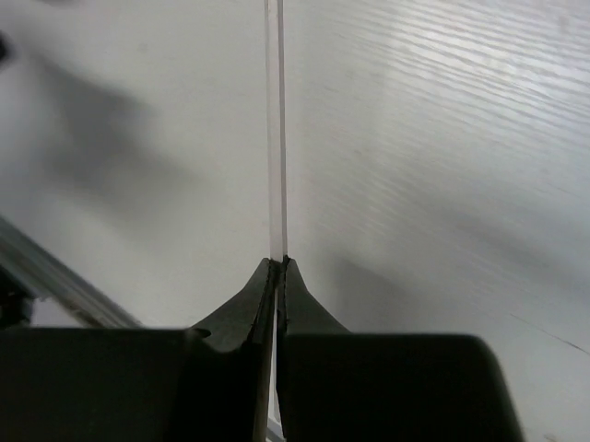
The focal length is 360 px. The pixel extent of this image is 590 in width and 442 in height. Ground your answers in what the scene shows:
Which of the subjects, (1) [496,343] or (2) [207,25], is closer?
(1) [496,343]

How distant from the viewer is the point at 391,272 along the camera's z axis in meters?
0.20

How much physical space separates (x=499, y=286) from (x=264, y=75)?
169mm

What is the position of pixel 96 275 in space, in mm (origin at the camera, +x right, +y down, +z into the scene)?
(-173, 43, 311)

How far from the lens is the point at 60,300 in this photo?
0.34 m

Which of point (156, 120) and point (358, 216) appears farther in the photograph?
point (156, 120)

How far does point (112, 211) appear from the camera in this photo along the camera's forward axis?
0.938 ft

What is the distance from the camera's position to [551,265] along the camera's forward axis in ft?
0.54

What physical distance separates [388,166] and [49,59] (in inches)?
10.97

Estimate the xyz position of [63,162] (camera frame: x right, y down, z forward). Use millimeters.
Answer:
(-195, -54, 300)

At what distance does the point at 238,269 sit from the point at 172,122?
0.357ft

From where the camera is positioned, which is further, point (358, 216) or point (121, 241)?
point (121, 241)

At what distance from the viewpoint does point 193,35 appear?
222 mm

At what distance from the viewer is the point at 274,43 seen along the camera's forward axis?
201mm

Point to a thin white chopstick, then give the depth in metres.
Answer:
(274,138), 0.212 metres

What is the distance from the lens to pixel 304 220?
0.21 metres

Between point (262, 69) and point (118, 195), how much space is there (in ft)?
0.50

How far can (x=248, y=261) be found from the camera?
23.8 cm
